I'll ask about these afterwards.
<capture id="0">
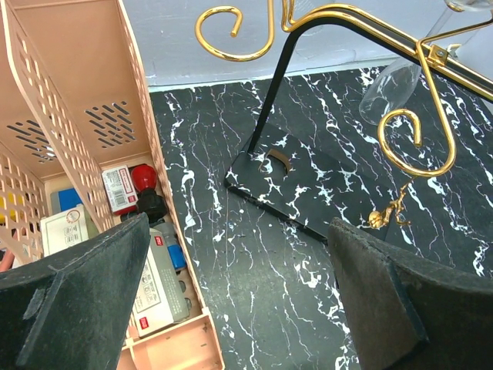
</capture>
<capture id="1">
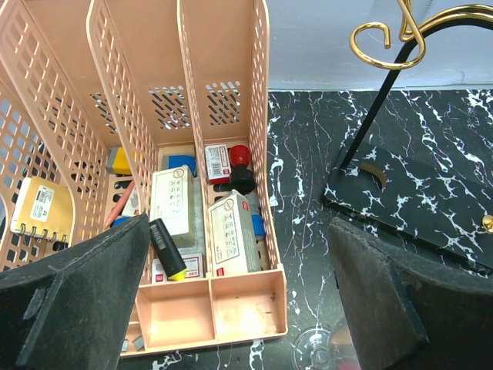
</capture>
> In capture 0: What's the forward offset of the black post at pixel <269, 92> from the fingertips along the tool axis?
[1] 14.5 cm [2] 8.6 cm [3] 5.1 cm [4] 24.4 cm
4
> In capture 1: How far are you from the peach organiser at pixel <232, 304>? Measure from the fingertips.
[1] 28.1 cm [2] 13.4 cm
1
